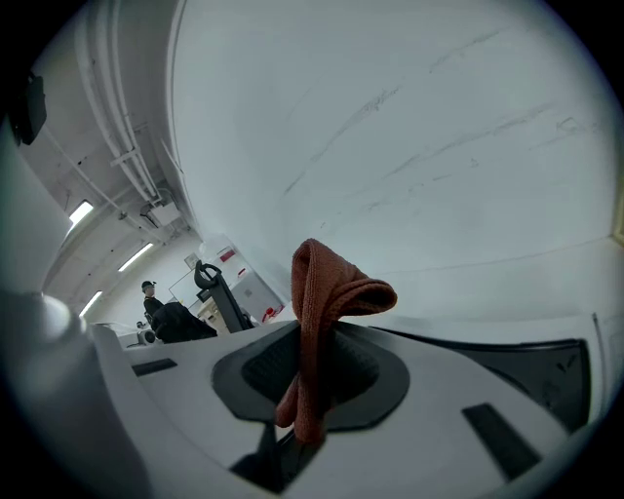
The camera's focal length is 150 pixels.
Q: Range to the point at <212, 288>?
A: 83.6 centimetres
Q: Estimate the distance from the camera to the point at <406, 182>.
A: 20.5 centimetres
Q: What's the extra depth of the point at <409, 183> beyond the point at <273, 347>?
A: 13.3 centimetres
Q: At what distance from the camera does the cloth near <327, 291> appear?
A: 9.4 centimetres
Q: What's the range from the camera to the point at <204, 171>?
A: 72.9 centimetres
Q: Estimate how far from the lens the point at <186, 304> is.
A: 336.0 centimetres
Q: what's the real distance the cloth near <327, 291> to the point at <409, 183>
A: 22.5 centimetres
